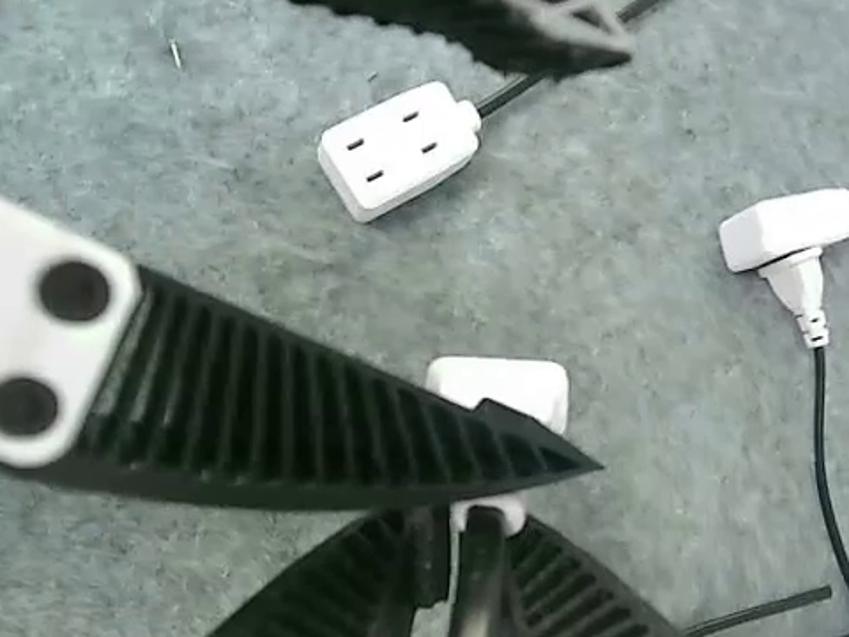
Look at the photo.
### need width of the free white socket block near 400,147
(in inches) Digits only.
1.2

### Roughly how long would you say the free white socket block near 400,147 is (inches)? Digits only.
2.3

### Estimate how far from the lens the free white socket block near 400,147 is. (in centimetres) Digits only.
26.7

